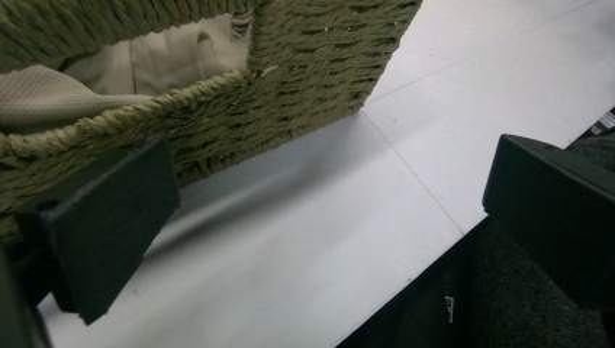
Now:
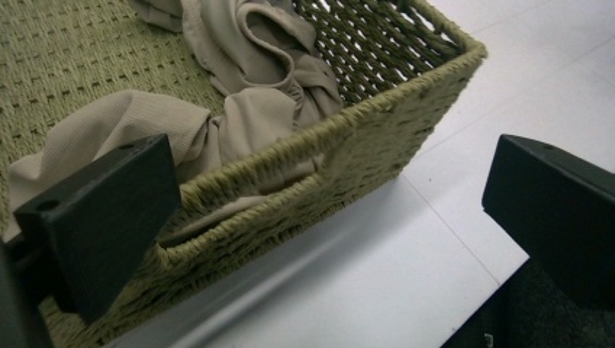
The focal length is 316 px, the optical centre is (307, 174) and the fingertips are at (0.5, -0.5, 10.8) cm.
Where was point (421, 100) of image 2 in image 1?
out of view
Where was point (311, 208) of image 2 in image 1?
[247, 130]
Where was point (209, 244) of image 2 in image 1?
[82, 139]
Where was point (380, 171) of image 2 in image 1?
[336, 98]
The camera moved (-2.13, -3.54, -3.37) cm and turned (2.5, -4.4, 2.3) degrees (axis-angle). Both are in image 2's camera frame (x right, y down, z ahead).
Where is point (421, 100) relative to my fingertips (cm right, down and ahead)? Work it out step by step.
In image 1: out of view, so can't triangulate
Estimated depth ≈ 14.6 cm
Right of the camera = (x - centre x) × depth / focal length = (421 - 307) × 14.6 / 316 = 5.3 cm
Down from the camera = (y - centre y) × depth / focal length = (100 - 174) × 14.6 / 316 = -3.4 cm
From the fingertips = (right, down, depth) - fingertips = (5.3, -3.4, 14.6) - (0.5, -0.5, 10.8) = (4.8, -2.9, 3.8) cm
Between the fingers? no
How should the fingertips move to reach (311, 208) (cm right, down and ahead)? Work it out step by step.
In image 1: (247, 130)
Lens distortion: small
Corrected for the turn = (247, 130) rotated by (-2.5, 4.4, -2.3) degrees = (271, 146)
Shift in y = 146 - 208 = -62 px
Pixels from centre = 146 - 174 = -28 px
Depth = (focal length × move down - pixels from centre × move ahead) / shift = (316 × (-3.54) - (-28) × (-3.37)) / (-62) = (-1118.64 - 94.36) / (-62) = -1213 / (-62) = 19.6 cm
Right of the camera = (x - centre x) × depth / focal length = (311 - 307) × 19.6 / 316 = 0.2 cm
Down from the camera = (y - centre y) × depth / focal length = (208 - 174) × 19.6 / 316 = 2.1 cm
From the fingertips = (right, down, depth) - fingertips = (0.2, 2.1, 19.6) - (0.5, -0.5, 10.8) = (-0.3, 2.6, 8.8) cm
Between the fingers? no
